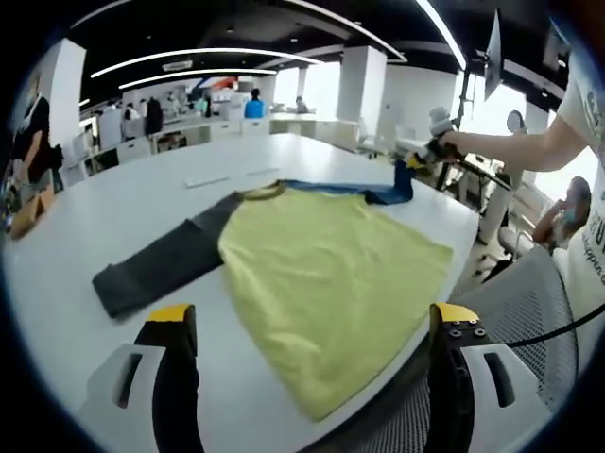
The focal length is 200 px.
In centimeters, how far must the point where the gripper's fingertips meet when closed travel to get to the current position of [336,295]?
13.0

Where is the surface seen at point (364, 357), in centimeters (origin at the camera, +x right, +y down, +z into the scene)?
(5.6, 14.0, 17.1)

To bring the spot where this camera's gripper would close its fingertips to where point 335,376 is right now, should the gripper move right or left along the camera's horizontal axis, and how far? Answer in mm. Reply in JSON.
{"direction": "right", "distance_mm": 27}

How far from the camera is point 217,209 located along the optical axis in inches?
14.91

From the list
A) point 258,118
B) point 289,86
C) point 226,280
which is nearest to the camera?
point 226,280

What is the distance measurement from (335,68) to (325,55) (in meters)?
0.467

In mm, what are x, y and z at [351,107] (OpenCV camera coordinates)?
(848, -2440, 3630)

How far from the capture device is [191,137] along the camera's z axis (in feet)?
11.665

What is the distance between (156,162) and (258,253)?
0.761m

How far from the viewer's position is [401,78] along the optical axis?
3358 mm

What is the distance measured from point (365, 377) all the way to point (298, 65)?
6.637 meters

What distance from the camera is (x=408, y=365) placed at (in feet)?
0.520

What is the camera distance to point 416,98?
332.9cm

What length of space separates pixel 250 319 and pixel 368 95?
4368 mm

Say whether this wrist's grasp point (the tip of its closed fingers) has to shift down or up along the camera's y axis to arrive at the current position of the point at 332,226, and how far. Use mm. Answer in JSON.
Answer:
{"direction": "up", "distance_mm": 45}

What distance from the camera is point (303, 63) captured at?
4.445 m

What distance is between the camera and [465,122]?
2.623 metres

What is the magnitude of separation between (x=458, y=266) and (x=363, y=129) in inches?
140.37

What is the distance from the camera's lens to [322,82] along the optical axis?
437.2cm

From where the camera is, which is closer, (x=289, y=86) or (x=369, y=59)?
(x=369, y=59)

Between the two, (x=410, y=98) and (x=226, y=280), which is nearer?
(x=226, y=280)

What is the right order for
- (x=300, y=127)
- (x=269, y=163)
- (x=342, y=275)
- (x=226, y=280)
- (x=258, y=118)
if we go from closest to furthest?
1. (x=226, y=280)
2. (x=342, y=275)
3. (x=269, y=163)
4. (x=258, y=118)
5. (x=300, y=127)

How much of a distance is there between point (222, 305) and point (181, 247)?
13.5 centimetres

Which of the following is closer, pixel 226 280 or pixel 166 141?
pixel 226 280

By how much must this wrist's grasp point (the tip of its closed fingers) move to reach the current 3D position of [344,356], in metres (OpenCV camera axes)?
(0.038, 0.087, 0.049)

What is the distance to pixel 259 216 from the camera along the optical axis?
37.5 centimetres

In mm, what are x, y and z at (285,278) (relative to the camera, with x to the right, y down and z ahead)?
(-33, 73, 259)
